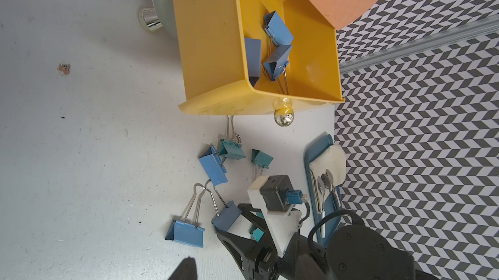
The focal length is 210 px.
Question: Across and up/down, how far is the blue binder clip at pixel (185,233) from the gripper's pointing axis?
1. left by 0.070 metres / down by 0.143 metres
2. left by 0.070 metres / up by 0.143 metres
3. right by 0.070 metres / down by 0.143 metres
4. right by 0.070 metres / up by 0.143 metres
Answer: 1

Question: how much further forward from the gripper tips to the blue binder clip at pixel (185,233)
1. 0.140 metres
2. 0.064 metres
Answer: 1

